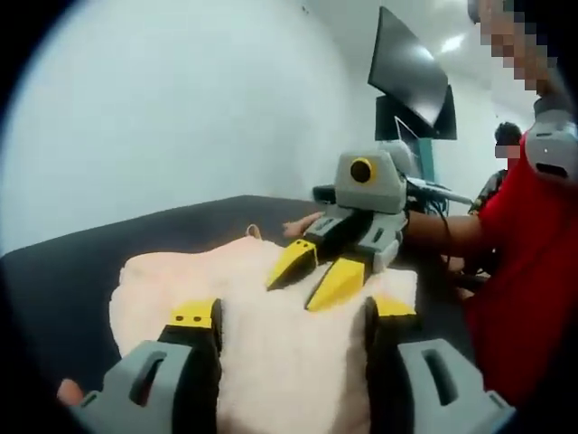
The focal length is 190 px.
(1) What distance separates the spot at (275, 321) from the camera?
Solution: 10.7 centimetres or so.
(2) What's the depth to the spot at (401, 135)?
Solution: Roughly 59.1 centimetres.
(3) how far away is the spot at (264, 81) from the camera in this shot
Solution: The camera is 74.9 centimetres from the spot at (264, 81).
(4) What distance separates the spot at (293, 262) from the camera?
Solution: Looks like 15.3 centimetres.
(5) Quick check: how far is the spot at (433, 85) from the spot at (401, 135)?
Solution: Somewhere around 36.7 centimetres.
(6) Taking 23 centimetres as the threshold, is the spot at (433, 85) beyond it from the camera?
Solution: Yes.
(7) farther from camera: the spot at (146, 142) than the spot at (219, 173)?
Solution: No.
